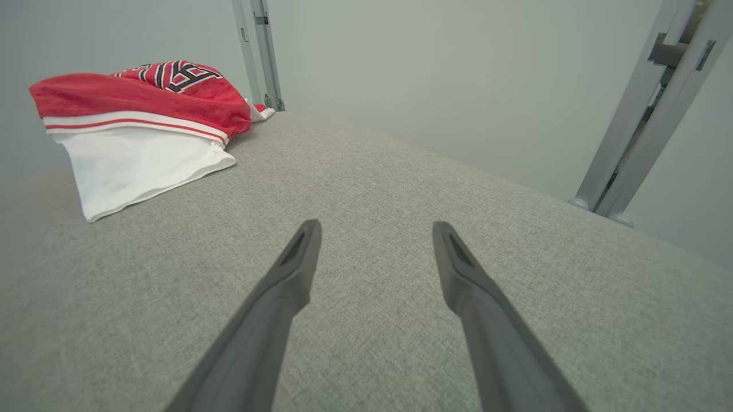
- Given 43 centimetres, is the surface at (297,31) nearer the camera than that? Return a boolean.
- false
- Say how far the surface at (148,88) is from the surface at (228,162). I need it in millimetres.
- around 116 millimetres
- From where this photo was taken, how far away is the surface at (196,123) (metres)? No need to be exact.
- around 0.31 metres
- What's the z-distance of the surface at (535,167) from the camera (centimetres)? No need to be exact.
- around 52 centimetres
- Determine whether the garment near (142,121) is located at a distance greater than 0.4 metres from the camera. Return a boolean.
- false
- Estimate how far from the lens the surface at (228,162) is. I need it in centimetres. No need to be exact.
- around 29 centimetres
